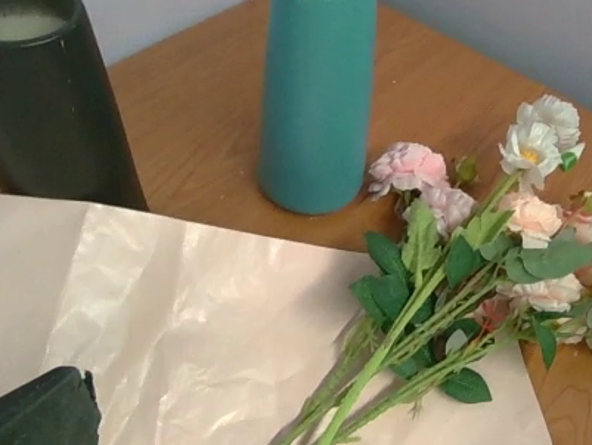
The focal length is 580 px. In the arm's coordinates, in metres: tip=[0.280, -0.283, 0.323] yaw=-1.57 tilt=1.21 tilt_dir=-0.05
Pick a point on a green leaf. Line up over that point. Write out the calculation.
Green leaf: at (467, 385)
Where the gripper would land: below the picture
Offset right in the picture ≈ 0.117 m
Offset up in the picture ≈ 0.154 m
Picture right, in the arm's axes = (cos(yaw), sin(yaw)) = (cos(-1.57), sin(-1.57)) = (0.001, -1.000)
Picture up, in the arm's axes = (-sin(yaw), cos(yaw)) = (1.000, 0.001)
Move = offset right × picture right + offset up × picture up = 0.117 × (0.001, -1.000) + 0.154 × (1.000, 0.001) = (0.154, -0.117) m
New position = tip + move = (0.280, -0.283) + (0.154, -0.117) = (0.434, -0.400) m
Distance to move = √(0.154² + (-0.117)²) = 0.193 m
Lined up before the move (within 0.02 m)? 0.193 ≥ 0.02, so no
